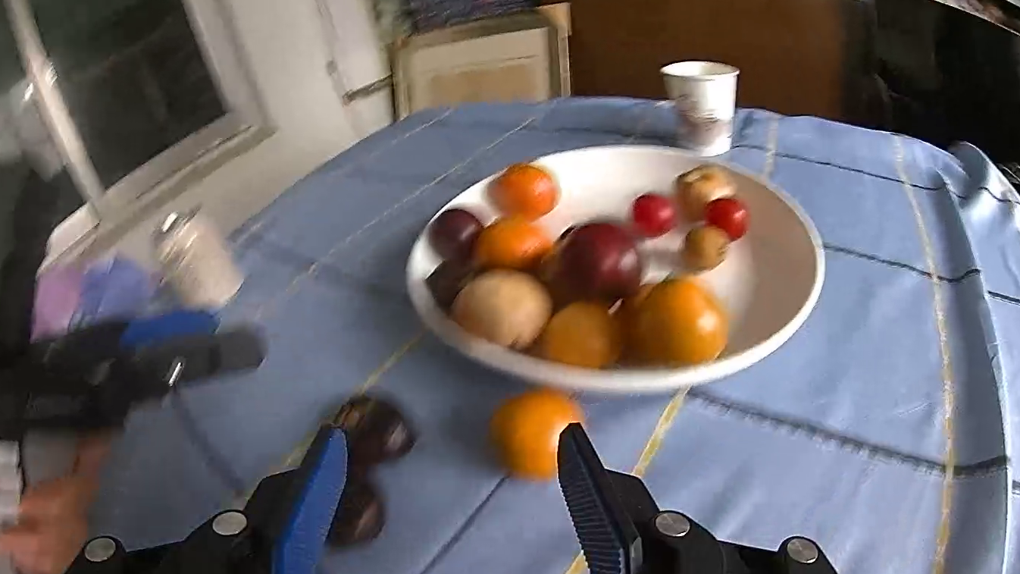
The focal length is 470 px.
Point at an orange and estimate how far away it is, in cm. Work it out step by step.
Location: (528, 422)
Edges: (510, 471), (552, 390)
Apparent size = sqrt((552 - 510)^2 + (471 - 390)^2) = 91 px
Real size: about 3.7 cm
Distance = focal length * real size / apparent size = 470 * 3.7 / 91 = 19.1 cm
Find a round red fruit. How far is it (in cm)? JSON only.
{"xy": [726, 214], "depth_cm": 25.8}
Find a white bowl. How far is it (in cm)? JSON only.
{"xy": [768, 279], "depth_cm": 23.0}
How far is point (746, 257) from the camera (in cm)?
25.6
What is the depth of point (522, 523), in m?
0.179
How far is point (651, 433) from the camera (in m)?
0.194
